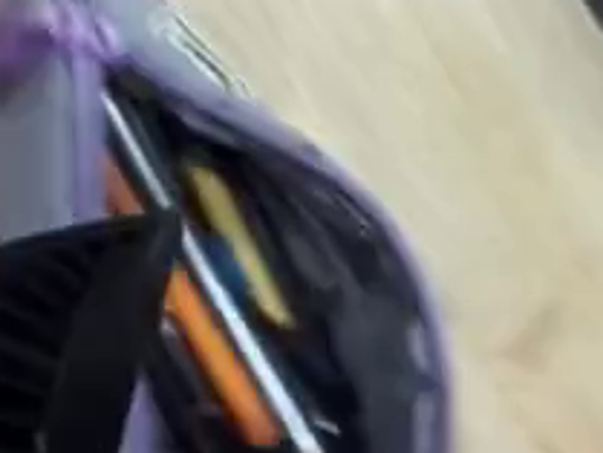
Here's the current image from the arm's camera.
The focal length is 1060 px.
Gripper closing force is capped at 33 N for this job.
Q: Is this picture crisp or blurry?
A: Quite blurry
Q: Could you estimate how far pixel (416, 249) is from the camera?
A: Approximately 0.420 meters
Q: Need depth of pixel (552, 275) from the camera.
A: Approximately 0.438 meters
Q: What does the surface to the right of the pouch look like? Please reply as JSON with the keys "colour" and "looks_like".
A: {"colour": "light beige", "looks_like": "pale wood"}
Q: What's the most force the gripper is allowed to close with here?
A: The gripper's closing force is capped at 33 N.
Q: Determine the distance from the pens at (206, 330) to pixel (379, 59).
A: Approximately 0.141 meters
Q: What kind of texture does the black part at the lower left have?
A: Ridged, with parallel ribs
